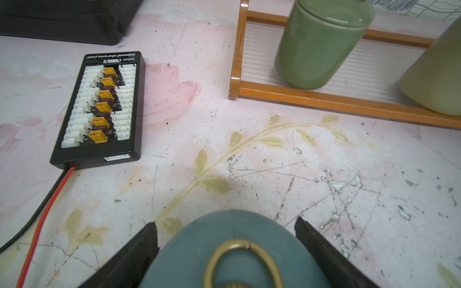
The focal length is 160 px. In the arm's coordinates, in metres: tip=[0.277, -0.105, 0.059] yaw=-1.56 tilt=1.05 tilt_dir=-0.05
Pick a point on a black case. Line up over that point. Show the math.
Black case: at (87, 21)
Going straight down, the gripper lands at: (222, 238)
Gap right in the picture ≈ -0.184 m
Gap up in the picture ≈ 0.230 m
Picture right, in the arm's axes = (cos(yaw), sin(yaw)) = (cos(-1.56), sin(-1.56)) = (0.011, -1.000)
Picture up, in the arm's axes = (-sin(yaw), cos(yaw)) = (1.000, 0.011)
Move = gap right * picture right + gap up * picture up = -0.184 * (0.011, -1.000) + 0.230 * (1.000, 0.011) = (0.228, 0.187) m
Goal = tip + move = (0.277, -0.105) + (0.228, 0.187) = (0.505, 0.082) m
Distance to move = sqrt(0.228^2 + 0.187^2) = 0.295 m
Lined up before moving (within 0.02 m)? 0.295 >= 0.02, so no
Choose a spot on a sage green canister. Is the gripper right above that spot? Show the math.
Sage green canister: at (327, 25)
Going straight down, the gripper lands at: (222, 238)
Gap right in the picture ≈ 0.085 m
Gap up in the picture ≈ 0.146 m
Picture right, in the arm's axes = (cos(yaw), sin(yaw)) = (cos(-1.56), sin(-1.56)) = (0.011, -1.000)
Picture up, in the arm's axes = (-sin(yaw), cos(yaw)) = (1.000, 0.011)
Move = gap right * picture right + gap up * picture up = 0.085 * (0.011, -1.000) + 0.146 * (1.000, 0.011) = (0.147, -0.083) m
Goal = tip + move = (0.277, -0.105) + (0.147, -0.083) = (0.424, -0.188) m
Distance to move = sqrt(0.147^2 + (-0.083)^2) = 0.169 m
Lined up (within 0.02 m)? 0.169 >= 0.02, so no
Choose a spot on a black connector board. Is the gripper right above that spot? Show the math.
Black connector board: at (100, 135)
Going straight down, the gripper lands at: (222, 238)
Gap right in the picture ≈ -0.115 m
Gap up in the picture ≈ 0.076 m
Picture right, in the arm's axes = (cos(yaw), sin(yaw)) = (cos(-1.56), sin(-1.56)) = (0.011, -1.000)
Picture up, in the arm's axes = (-sin(yaw), cos(yaw)) = (1.000, 0.011)
Move = gap right * picture right + gap up * picture up = -0.115 * (0.011, -1.000) + 0.076 * (1.000, 0.011) = (0.075, 0.116) m
Goal = tip + move = (0.277, -0.105) + (0.075, 0.116) = (0.352, 0.011) m
Distance to move = sqrt(0.075^2 + 0.116^2) = 0.138 m
Lined up (within 0.02 m)? 0.138 >= 0.02, so no
